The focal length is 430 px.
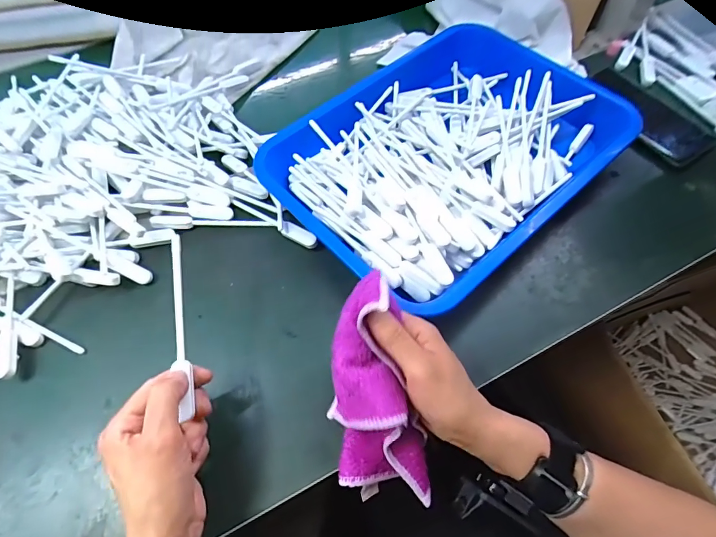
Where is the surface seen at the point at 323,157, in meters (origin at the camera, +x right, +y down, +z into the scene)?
(-0.038, -0.123, 0.470)

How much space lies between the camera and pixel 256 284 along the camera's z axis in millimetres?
425

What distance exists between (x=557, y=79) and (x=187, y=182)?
448 millimetres

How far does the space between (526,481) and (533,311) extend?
0.498 feet

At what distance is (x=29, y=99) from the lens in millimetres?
501

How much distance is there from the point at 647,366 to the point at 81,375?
1.083 meters

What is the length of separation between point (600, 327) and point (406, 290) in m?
0.508

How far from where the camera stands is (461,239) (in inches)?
16.21

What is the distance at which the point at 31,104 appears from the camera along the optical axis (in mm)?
496

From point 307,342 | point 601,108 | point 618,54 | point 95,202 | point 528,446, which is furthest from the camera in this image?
point 618,54

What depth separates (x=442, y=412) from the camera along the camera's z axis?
0.305 m

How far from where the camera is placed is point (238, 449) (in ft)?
1.175

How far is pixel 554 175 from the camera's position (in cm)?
45.2

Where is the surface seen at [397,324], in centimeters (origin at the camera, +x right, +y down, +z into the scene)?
(2.9, 4.2, 31.6)

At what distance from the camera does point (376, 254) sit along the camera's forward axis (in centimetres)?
40.6

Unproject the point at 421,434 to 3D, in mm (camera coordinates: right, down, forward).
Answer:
(52, 138, 352)

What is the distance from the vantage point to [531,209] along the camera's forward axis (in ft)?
1.412

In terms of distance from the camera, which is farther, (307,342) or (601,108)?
(601,108)

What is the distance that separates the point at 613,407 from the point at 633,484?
0.505 metres

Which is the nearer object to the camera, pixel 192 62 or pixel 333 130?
pixel 333 130

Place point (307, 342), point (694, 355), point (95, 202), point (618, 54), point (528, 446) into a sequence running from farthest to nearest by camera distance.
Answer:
1. point (694, 355)
2. point (618, 54)
3. point (95, 202)
4. point (307, 342)
5. point (528, 446)

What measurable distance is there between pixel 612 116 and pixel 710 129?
0.423 feet

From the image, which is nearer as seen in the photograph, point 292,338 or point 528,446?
point 528,446
